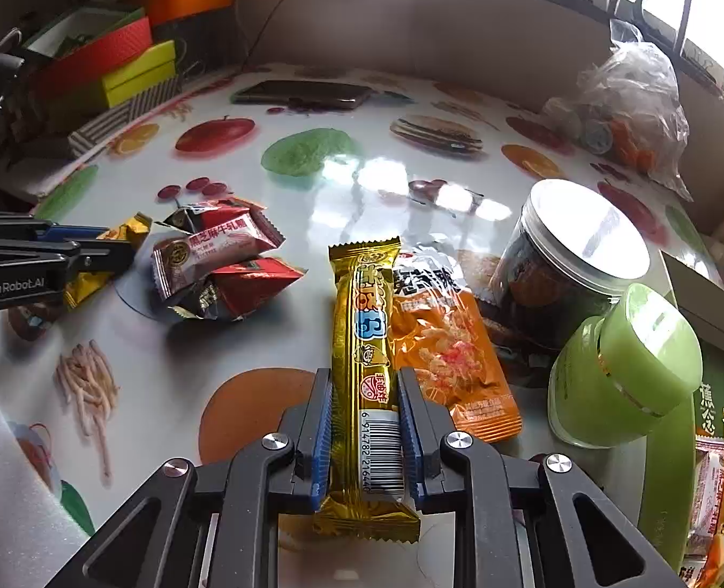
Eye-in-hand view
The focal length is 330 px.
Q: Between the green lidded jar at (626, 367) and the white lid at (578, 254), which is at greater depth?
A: white lid
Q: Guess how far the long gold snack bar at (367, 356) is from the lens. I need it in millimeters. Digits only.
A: 114
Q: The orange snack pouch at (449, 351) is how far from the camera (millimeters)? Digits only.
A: 140
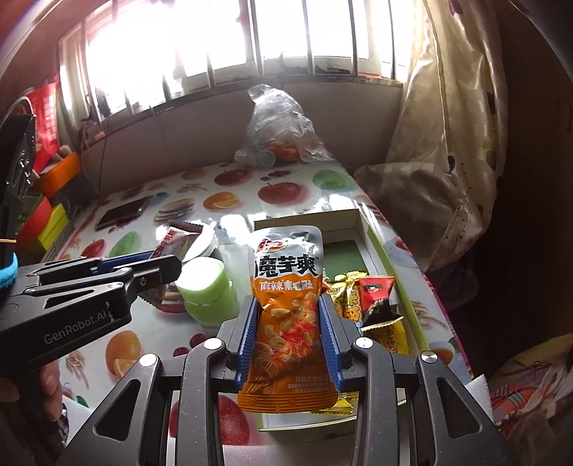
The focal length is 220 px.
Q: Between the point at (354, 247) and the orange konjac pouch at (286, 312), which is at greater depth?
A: point at (354, 247)
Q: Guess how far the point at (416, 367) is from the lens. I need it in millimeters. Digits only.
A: 63
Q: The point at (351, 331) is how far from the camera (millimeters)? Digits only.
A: 88
